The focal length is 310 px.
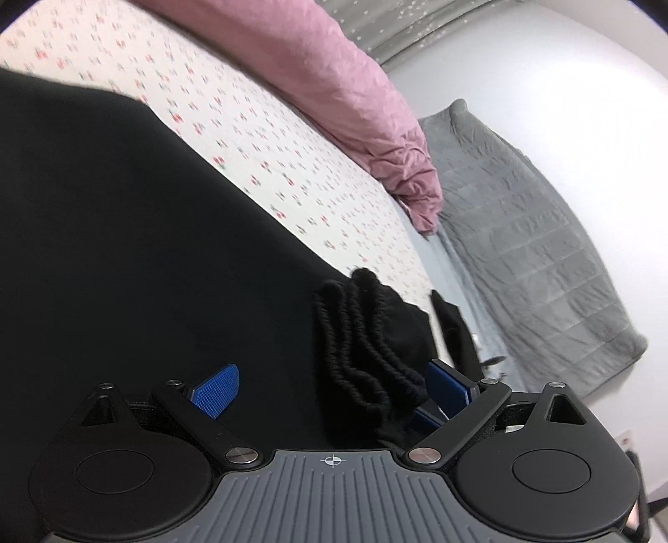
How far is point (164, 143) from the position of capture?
0.463 feet

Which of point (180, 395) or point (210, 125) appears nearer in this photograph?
point (180, 395)

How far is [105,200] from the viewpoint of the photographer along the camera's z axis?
112 mm

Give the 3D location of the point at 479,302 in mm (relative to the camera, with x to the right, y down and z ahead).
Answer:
(536, 52, 1083)

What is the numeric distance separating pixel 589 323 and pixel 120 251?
1296 mm

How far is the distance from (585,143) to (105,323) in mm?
1841

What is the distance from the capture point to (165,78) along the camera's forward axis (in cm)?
22.6

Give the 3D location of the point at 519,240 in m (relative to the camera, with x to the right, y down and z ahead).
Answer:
(0.740, -0.196, 1.100)

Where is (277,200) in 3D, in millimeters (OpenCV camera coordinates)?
(-57, -84, 286)

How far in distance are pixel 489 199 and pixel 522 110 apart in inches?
28.97

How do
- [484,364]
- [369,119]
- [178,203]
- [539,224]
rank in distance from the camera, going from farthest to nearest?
[539,224] → [484,364] → [369,119] → [178,203]

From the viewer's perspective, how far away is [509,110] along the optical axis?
1.374 meters

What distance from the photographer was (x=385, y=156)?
786mm

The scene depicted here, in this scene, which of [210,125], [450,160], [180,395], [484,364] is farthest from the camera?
[450,160]

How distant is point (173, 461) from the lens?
52mm

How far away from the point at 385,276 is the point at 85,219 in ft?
1.239

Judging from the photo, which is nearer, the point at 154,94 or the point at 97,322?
the point at 97,322

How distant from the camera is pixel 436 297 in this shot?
61.8cm

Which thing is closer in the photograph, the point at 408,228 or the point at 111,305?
the point at 111,305

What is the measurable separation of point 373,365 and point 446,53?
8.161 feet

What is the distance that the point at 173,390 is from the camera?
85 millimetres

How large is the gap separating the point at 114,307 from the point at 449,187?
4.718ft

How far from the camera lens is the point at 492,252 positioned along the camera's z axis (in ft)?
3.727
